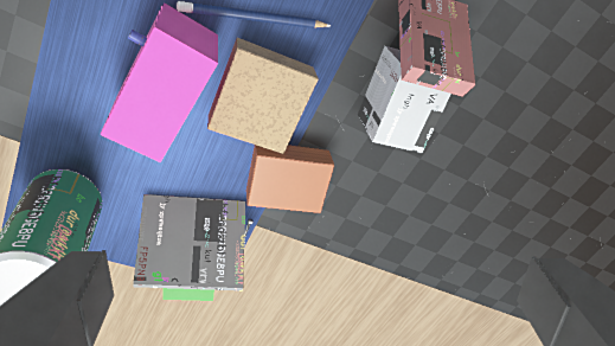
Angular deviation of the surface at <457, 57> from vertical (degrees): 34
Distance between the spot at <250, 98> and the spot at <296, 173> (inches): 3.2
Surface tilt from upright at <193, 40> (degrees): 0
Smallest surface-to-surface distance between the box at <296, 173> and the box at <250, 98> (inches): 0.2
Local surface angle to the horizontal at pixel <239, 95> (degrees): 0
